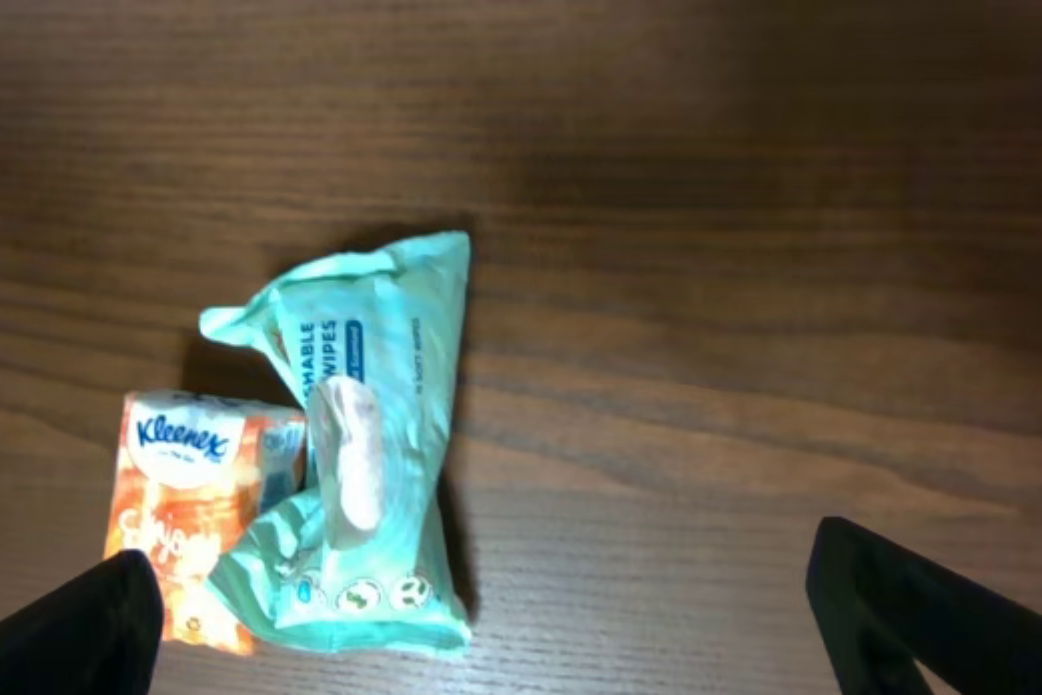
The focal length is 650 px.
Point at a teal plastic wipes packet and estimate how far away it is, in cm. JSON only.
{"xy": [331, 579], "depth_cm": 16.9}
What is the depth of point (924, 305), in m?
0.191
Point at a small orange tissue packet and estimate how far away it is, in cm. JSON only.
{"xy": [211, 449], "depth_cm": 18.9}
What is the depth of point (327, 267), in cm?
19.1
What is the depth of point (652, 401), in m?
0.202
